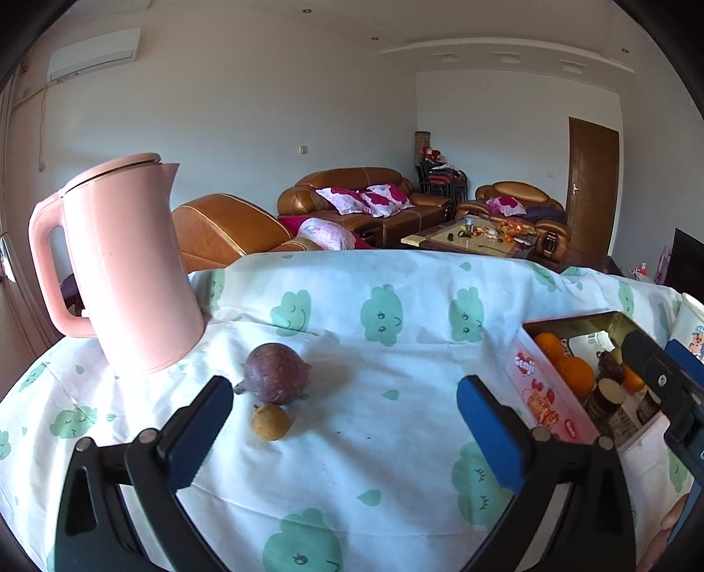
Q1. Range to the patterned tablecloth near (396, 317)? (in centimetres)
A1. Approximately 27.7 centimetres.

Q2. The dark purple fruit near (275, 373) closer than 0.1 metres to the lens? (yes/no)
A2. No.

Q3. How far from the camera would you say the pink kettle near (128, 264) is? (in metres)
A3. Approximately 0.186 metres.

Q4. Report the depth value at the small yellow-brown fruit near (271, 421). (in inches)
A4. Approximately 6.3 inches.

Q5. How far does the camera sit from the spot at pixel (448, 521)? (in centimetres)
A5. Approximately 10.8 centimetres.

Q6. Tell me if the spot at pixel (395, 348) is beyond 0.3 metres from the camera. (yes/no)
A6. No.

